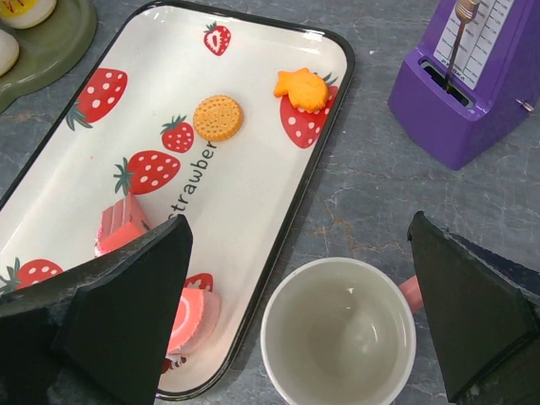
Imagine a barrier running down the right edge of the frame. Which would be nearer to it sideways, the round cookie or the orange star?
The orange star
Turn this picture through a full turn: is the purple metronome then on the left or right of it?
Right
Which way, right or left, should the robot turn its wrist to bring the purple metronome to the middle of the picture?
Right
Looking at this photo, which side of the pink mug holds the round cookie, left or right?
Left
If you cropped rows off the bottom of the photo one at a time, which of the pink mug or the round cookie would disappear first?
The pink mug
